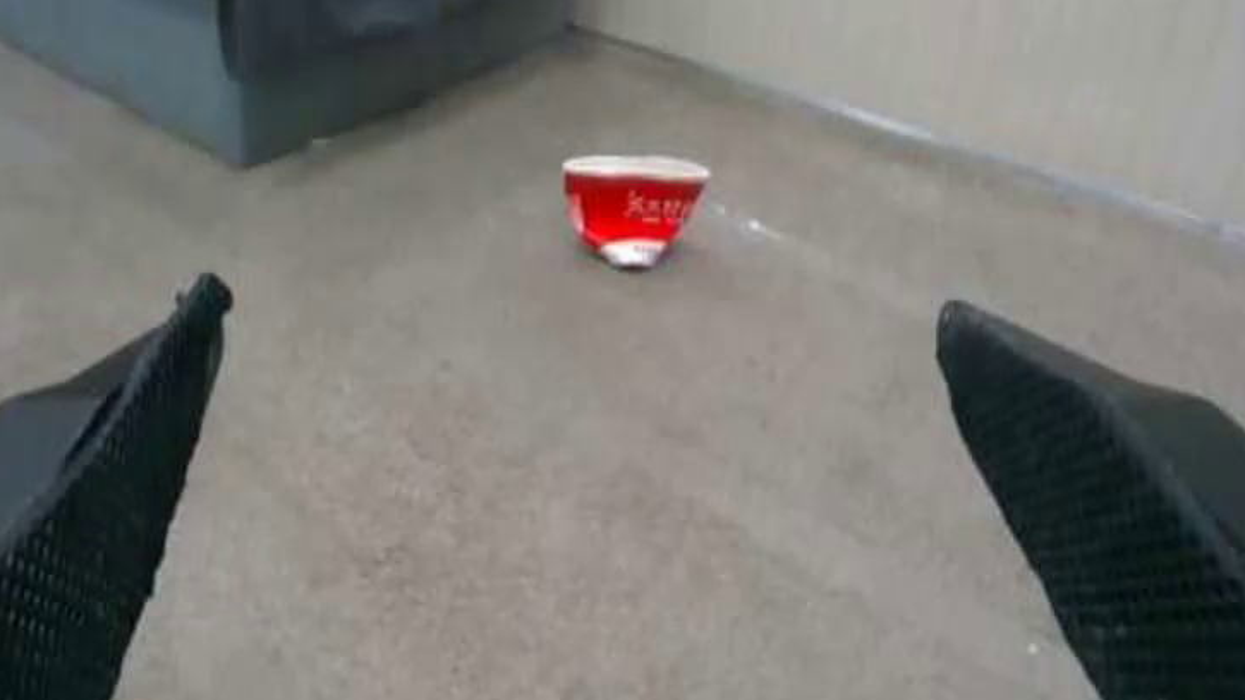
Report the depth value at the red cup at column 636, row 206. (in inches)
35.5 in.
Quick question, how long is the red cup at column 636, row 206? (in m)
0.137 m.
